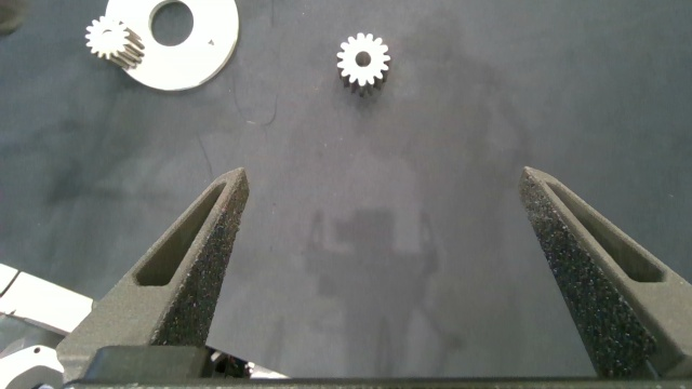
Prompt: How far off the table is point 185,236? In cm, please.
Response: 26.1 centimeters.

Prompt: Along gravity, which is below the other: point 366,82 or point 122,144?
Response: Point 122,144.

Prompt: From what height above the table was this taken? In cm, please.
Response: 35.4 centimeters.

